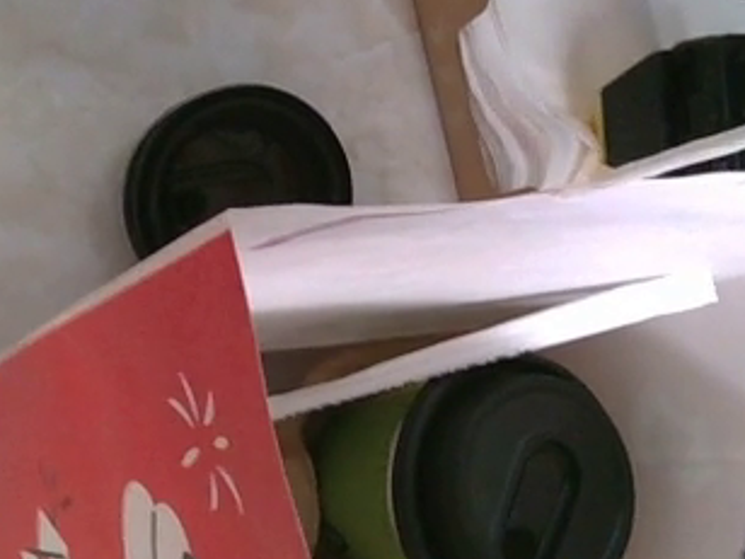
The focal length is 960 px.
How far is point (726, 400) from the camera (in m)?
0.297
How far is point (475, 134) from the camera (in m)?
0.442
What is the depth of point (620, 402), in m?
0.337
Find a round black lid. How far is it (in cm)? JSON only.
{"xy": [247, 146], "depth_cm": 38.7}
